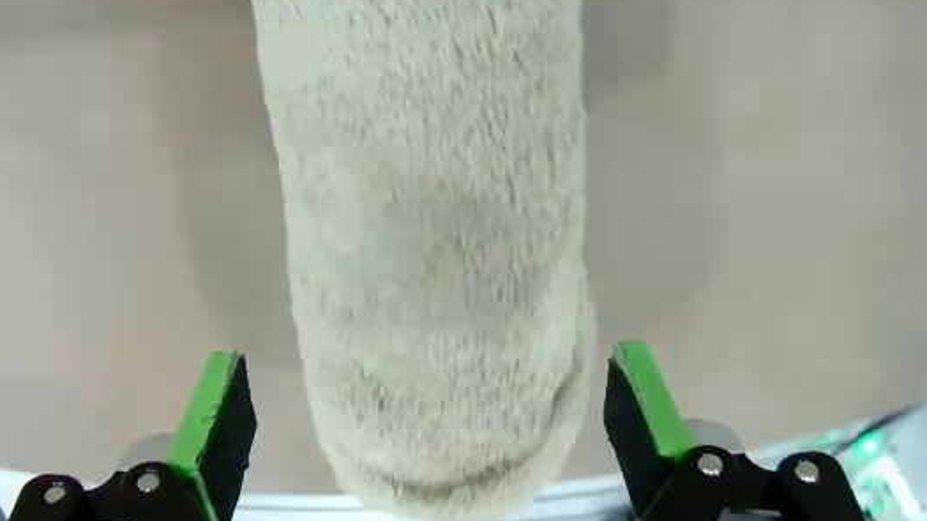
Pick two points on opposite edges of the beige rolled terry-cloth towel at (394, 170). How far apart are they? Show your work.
True size ≈ 8.0 cm
Opposite edges: (281, 179), (585, 155)
Apparent size = √((585 − 281)² + (179 − 155)²) = 305 px
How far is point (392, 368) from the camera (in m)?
0.164
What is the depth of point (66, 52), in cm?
21.0
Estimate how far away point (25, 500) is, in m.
0.086
